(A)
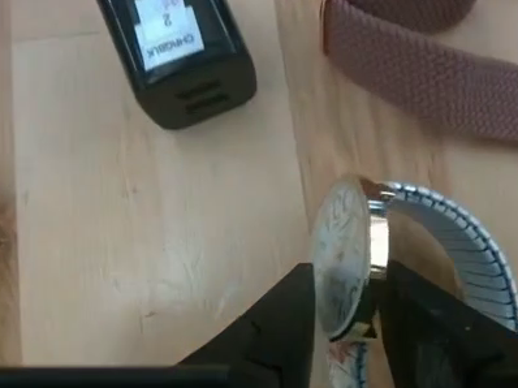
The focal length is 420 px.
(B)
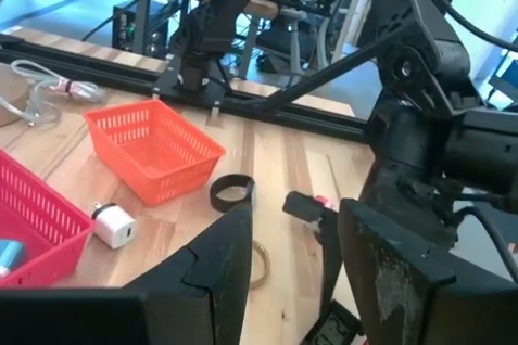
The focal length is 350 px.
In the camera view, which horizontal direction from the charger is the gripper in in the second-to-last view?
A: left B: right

B: right

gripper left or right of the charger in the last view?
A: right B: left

A: right

